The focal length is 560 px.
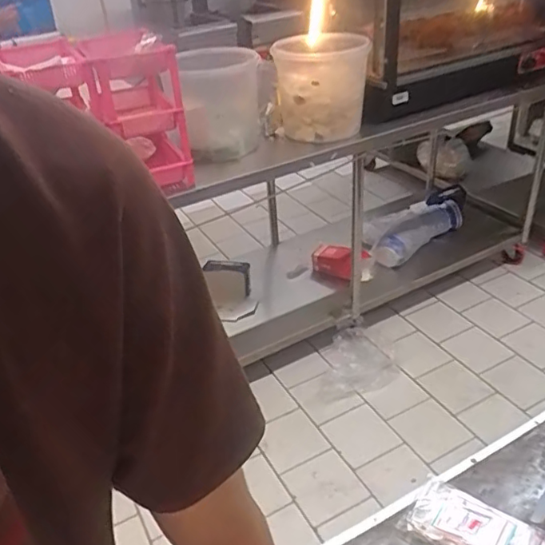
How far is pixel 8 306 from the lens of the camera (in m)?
0.217

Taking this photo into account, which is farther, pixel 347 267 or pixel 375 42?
pixel 347 267

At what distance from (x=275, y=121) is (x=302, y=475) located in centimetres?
109.3

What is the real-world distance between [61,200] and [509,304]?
234.1 centimetres

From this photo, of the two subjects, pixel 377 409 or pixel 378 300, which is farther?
pixel 378 300

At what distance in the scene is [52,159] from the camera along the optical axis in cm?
22.2

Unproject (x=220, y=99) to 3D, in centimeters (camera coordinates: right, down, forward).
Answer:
(-15.3, -50.6, 162.9)

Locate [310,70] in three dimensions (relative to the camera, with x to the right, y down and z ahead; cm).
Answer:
(11.3, -60.1, 165.9)

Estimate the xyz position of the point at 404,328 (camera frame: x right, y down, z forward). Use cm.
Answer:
(51.7, 21.7, 217.7)

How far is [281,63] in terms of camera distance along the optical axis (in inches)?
64.28

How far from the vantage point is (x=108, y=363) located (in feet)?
0.825

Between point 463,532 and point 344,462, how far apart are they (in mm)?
1066

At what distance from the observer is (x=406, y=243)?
219.1 centimetres

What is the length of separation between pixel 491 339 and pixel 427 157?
101.1 cm

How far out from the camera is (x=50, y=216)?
221 millimetres

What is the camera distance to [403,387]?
1.942 metres

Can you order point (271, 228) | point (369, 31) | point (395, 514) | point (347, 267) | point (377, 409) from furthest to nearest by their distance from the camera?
point (271, 228) > point (347, 267) > point (377, 409) > point (369, 31) > point (395, 514)

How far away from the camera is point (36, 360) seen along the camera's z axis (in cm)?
23.1

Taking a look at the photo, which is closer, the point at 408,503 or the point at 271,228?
the point at 408,503

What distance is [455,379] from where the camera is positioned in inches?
73.99

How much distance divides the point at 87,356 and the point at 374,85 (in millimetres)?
1630

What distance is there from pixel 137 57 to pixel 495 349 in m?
1.601

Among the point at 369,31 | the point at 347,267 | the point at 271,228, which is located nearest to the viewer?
the point at 369,31
